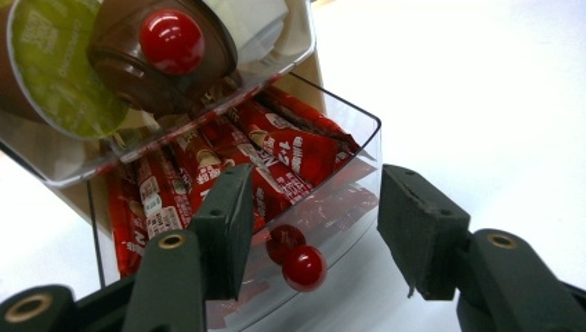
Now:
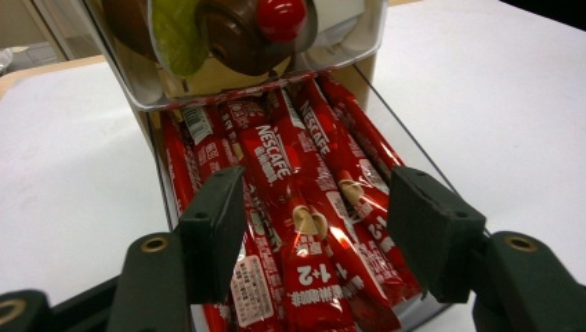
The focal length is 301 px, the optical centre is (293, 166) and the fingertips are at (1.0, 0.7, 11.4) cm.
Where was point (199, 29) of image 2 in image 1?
[102, 79]
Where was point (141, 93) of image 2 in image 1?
[59, 168]
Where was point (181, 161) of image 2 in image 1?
[124, 219]
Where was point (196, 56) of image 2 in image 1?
[112, 108]
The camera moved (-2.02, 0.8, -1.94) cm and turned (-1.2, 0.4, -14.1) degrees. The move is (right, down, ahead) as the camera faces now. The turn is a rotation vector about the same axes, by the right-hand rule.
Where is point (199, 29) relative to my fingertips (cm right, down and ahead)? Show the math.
Match in image 1: (102, 79)
Lens distortion: small
With the camera's turn undone = (102, 79) rotated by (1.2, -0.4, 14.1) degrees = (126, 27)
Shift in x = 126 - 199 = -73 px
Pixels from centre = 126 - 293 = -167 px
Depth = (focal length * move right - pixels from centre * move ahead) / shift = (301 * (-2.02) - (-167) * (-1.94)) / (-73) = (-608.02 - 323.98) / (-73) = -932 / (-73) = 12.8 cm
Right of the camera = (x - centre x) * depth / focal length = (199 - 293) * 12.8 / 301 = -4.0 cm
Down from the camera = (y - centre y) * depth / focal length = (29 - 166) * 12.8 / 301 = -5.8 cm
Offset = (right, down, depth) - fingertips = (-4.0, -5.8, 12.8) - (1.0, 0.7, 11.4) = (-5.0, -6.5, 1.4) cm
Between the fingers? no
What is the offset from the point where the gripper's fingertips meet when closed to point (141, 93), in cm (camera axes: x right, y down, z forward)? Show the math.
Match in image 1: (59, 168)
Lens distortion: small
With the camera's turn undone = (59, 168) rotated by (1.2, -0.4, 14.1) degrees = (63, 104)
Shift in x = 63 - 141 = -78 px
Pixels from centre = 63 - 293 = -230 px
Depth = (focal length * move right - pixels from centre * move ahead) / shift = (301 * (-2.02) - (-230) * (-1.94)) / (-78) = (-608.02 - 446.2) / (-78) = -1054.22 / (-78) = 13.5 cm
Right of the camera = (x - centre x) * depth / focal length = (141 - 293) * 13.5 / 301 = -6.8 cm
Down from the camera = (y - centre y) * depth / focal length = (93 - 166) * 13.5 / 301 = -3.3 cm
Offset = (right, down, depth) - fingertips = (-6.8, -3.3, 13.5) - (1.0, 0.7, 11.4) = (-7.8, -4.0, 2.1) cm
Between the fingers? no
